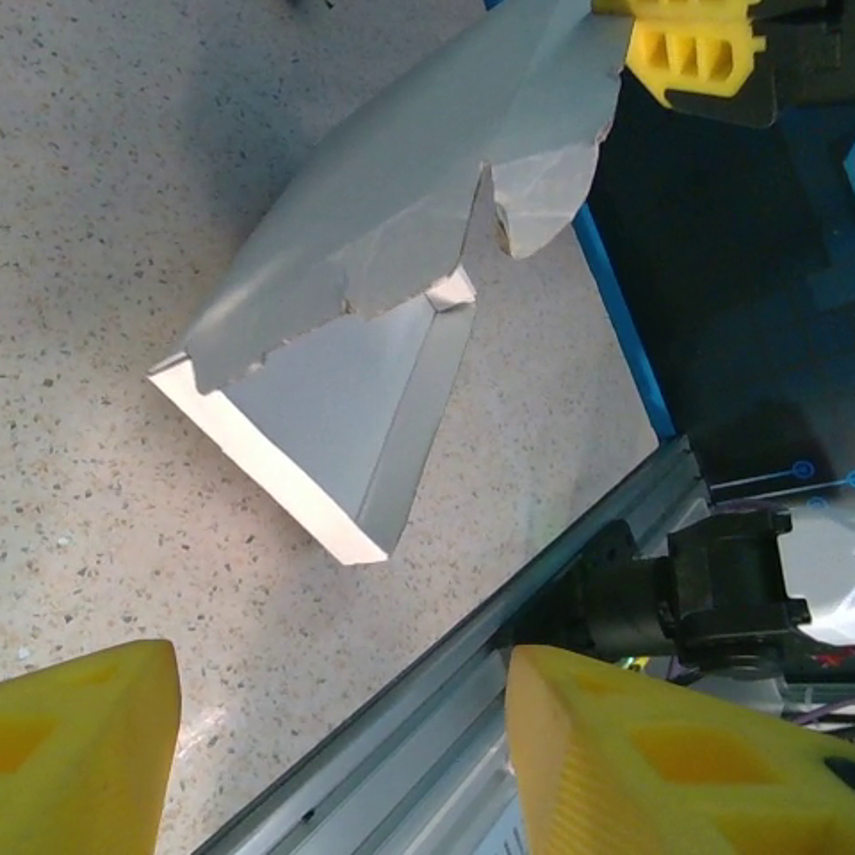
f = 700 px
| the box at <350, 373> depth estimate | 0.39 metres |
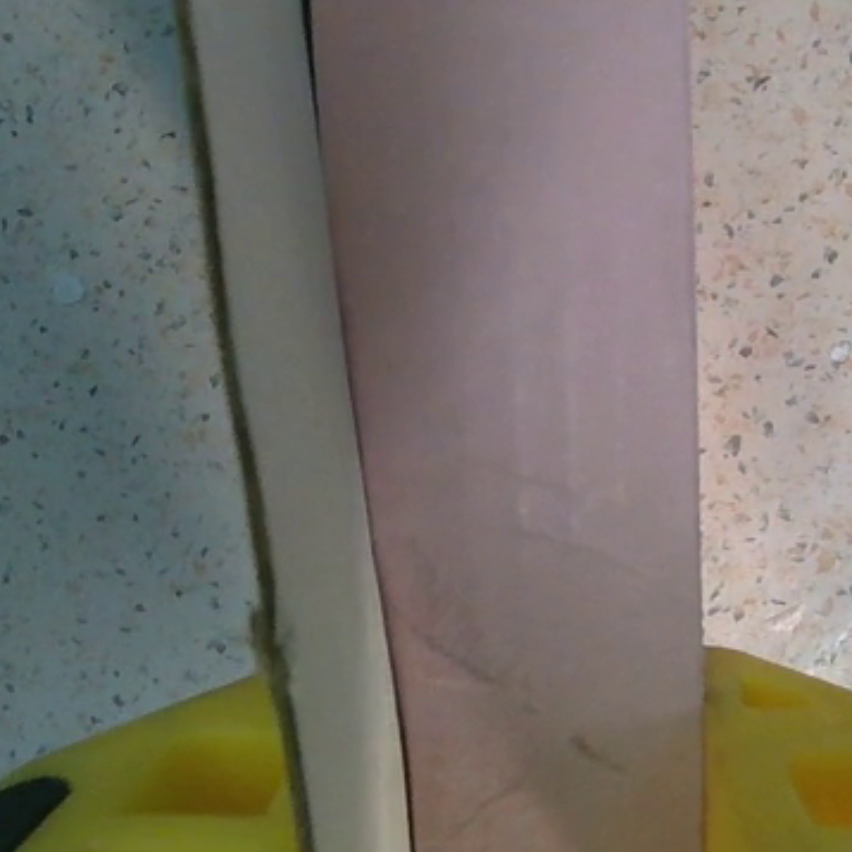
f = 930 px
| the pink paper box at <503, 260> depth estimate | 0.07 metres |
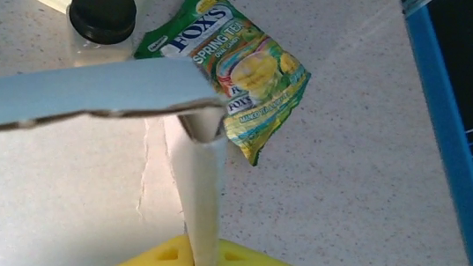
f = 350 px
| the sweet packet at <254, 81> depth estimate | 0.33 metres |
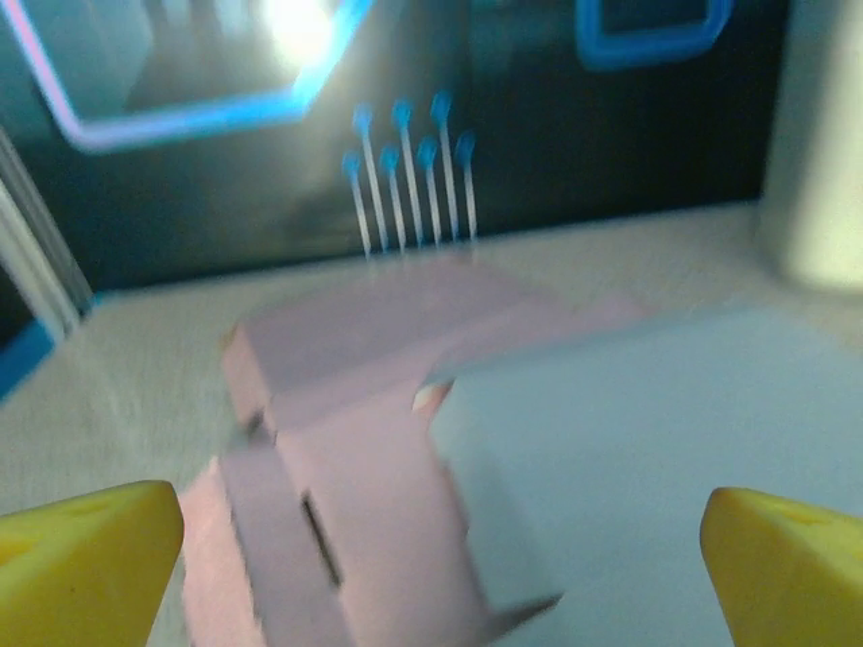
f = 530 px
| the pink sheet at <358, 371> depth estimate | 0.31 metres |
